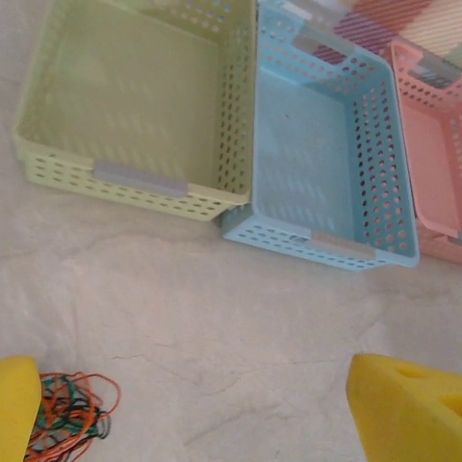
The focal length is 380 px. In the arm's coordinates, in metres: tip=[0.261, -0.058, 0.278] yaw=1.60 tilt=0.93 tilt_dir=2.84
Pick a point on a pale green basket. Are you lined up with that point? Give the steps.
Pale green basket: at (136, 115)
Going straight down, the gripper lands at: (71, 389)
Gap right in the image ≈ 0.038 m
Gap up in the image ≈ 0.284 m
Image right, in the arm's axes = (cos(yaw), sin(yaw)) = (cos(1.60), sin(1.60)) = (-0.029, 1.000)
Image up, in the arm's axes = (-sin(yaw), cos(yaw)) = (-1.000, -0.029)
Move = gap right × image right + gap up × image up = 0.038 × (-0.029, 1.000) + 0.284 × (-1.000, -0.029) = (-0.285, 0.030) m
Target = tip + move = (0.261, -0.058) + (-0.285, 0.030) = (-0.024, -0.028) m
Length of the move = √((-0.285)² + 0.030²) = 0.287 m
Lined up (within 0.02 m)? 0.287 ≥ 0.02, so no
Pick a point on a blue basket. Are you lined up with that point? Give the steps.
Blue basket: at (331, 204)
Going straight down, the gripper lands at: (71, 389)
Gap right in the image ≈ 0.302 m
Gap up in the image ≈ 0.222 m
Image right, in the arm's axes = (cos(yaw), sin(yaw)) = (cos(1.60), sin(1.60)) = (-0.029, 1.000)
Image up, in the arm's axes = (-sin(yaw), cos(yaw)) = (-1.000, -0.029)
Move = gap right × image right + gap up × image up = 0.302 × (-0.029, 1.000) + 0.222 × (-1.000, -0.029) = (-0.231, 0.296) m
Target = tip + move = (0.261, -0.058) + (-0.231, 0.296) = (0.030, 0.238) m
Length of the move = √((-0.231)² + 0.296²) = 0.375 m
Lined up (within 0.02 m)? 0.375 ≥ 0.02, so no
